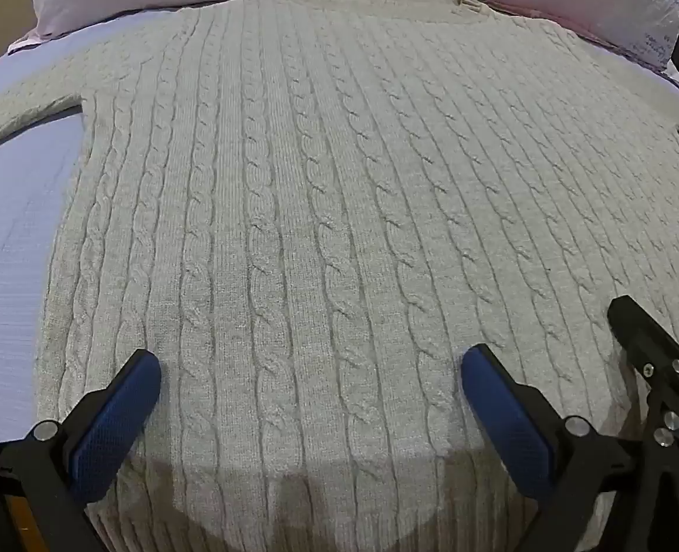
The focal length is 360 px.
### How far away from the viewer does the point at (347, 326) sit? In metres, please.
0.115 m

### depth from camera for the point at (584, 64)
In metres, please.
0.258 m

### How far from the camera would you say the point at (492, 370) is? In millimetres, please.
93 mm

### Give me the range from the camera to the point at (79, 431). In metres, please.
0.061 m

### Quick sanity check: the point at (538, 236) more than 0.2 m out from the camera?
No

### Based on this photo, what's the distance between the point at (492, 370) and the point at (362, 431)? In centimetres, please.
4.1 cm

